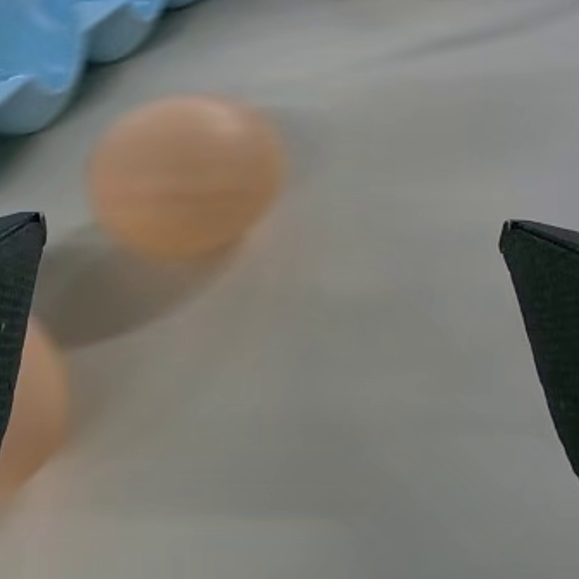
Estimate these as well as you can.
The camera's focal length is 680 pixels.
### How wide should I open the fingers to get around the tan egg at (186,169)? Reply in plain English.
The tan egg at (186,169) is roughly 0.048 m across.

